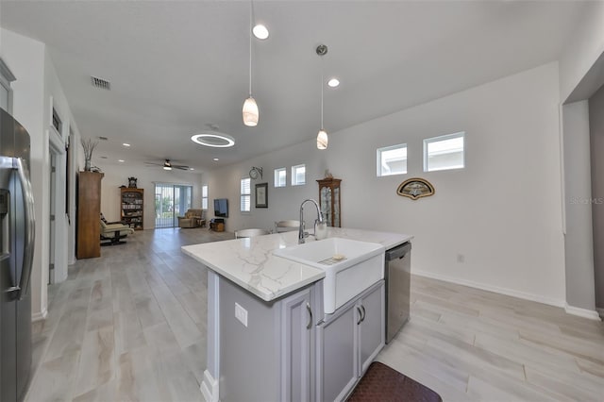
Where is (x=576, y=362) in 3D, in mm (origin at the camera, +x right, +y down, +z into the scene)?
(2086, 1232, 1621)

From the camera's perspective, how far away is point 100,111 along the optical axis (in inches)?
145

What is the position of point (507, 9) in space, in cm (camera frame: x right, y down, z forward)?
(169, -158, 176)

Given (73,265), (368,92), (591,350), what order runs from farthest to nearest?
(73,265)
(368,92)
(591,350)

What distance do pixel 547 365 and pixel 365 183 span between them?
10.1 feet

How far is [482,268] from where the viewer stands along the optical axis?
290 centimetres

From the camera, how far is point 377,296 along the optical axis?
5.24ft

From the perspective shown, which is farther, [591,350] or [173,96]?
[173,96]

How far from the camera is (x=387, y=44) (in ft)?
6.97

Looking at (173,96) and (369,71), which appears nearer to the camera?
(369,71)

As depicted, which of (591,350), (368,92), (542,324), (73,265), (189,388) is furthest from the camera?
(73,265)

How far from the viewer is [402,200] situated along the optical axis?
12.0 feet

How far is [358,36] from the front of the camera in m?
2.01

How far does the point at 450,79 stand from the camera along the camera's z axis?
108 inches

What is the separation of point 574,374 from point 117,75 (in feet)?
17.0

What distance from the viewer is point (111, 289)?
2.95 meters

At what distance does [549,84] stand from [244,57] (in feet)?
11.4

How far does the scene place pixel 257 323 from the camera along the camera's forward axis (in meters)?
1.03

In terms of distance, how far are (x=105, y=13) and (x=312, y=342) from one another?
115 inches

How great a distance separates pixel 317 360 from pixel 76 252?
19.7 ft

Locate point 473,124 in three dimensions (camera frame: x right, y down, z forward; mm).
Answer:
(2387, -1072, 2969)

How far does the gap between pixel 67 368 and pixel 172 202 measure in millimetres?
9979

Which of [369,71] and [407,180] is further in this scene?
[407,180]
